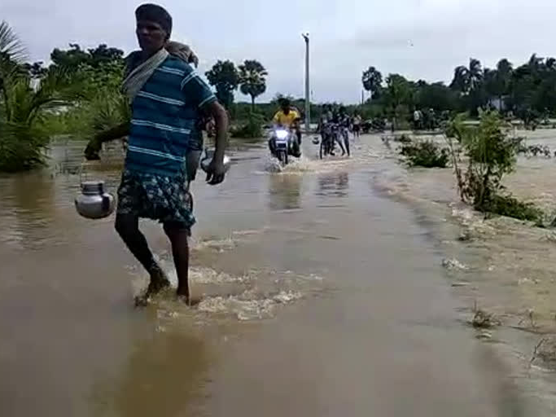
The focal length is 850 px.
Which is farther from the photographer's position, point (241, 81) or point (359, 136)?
point (241, 81)

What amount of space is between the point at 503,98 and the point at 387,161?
52.0 meters

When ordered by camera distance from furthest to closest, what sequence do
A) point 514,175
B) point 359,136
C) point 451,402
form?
point 359,136, point 514,175, point 451,402

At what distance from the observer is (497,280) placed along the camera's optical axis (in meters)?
5.94

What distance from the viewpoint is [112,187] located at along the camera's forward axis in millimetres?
13718

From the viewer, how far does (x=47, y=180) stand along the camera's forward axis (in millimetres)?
15693

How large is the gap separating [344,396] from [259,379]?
44 cm

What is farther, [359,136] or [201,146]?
[359,136]

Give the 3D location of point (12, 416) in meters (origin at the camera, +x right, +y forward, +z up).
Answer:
(-1.07, 3.46, -0.84)

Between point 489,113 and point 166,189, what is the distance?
6299 millimetres

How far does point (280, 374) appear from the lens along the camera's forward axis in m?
3.94

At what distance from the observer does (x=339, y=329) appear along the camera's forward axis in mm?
4679

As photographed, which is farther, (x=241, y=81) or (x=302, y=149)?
(x=241, y=81)

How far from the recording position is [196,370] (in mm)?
4033

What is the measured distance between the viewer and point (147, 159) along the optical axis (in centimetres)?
483

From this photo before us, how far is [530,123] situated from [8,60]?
135 ft

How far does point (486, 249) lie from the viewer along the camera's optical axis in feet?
23.6

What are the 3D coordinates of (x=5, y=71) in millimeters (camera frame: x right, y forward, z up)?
(-5684, 17831, 2859)

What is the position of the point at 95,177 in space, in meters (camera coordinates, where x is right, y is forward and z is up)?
(-3.44, 16.13, 0.59)

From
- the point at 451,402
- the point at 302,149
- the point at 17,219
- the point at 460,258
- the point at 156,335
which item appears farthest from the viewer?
the point at 302,149

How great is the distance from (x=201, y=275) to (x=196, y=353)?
6.19 ft

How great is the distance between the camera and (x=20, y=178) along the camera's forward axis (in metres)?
16.3

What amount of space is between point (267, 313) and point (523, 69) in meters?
75.9
